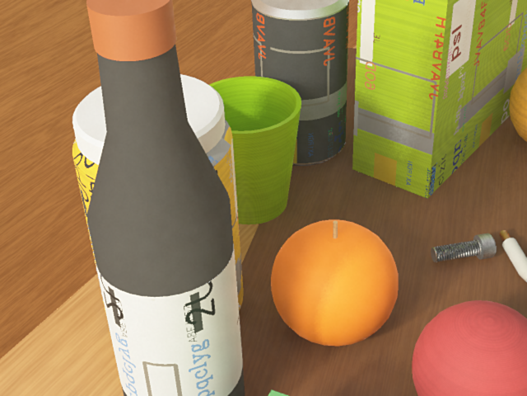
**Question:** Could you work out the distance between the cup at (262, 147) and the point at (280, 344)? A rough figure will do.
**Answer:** about 12 cm

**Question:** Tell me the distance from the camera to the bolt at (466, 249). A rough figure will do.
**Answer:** about 51 cm

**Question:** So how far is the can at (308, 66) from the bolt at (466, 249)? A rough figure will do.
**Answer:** about 16 cm

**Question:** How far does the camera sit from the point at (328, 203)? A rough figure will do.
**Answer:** about 57 cm

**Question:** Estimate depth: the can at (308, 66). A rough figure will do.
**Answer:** about 56 cm

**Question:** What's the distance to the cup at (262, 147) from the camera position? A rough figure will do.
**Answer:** about 51 cm

